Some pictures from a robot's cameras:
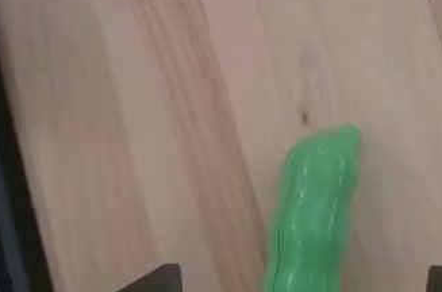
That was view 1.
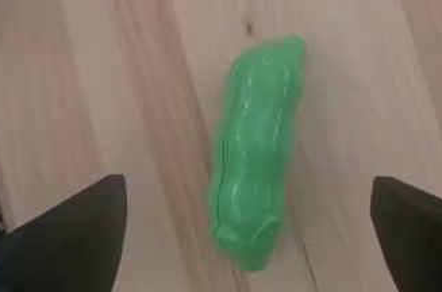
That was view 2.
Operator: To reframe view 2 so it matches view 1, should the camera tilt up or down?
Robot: up
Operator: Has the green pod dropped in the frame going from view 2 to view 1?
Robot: yes
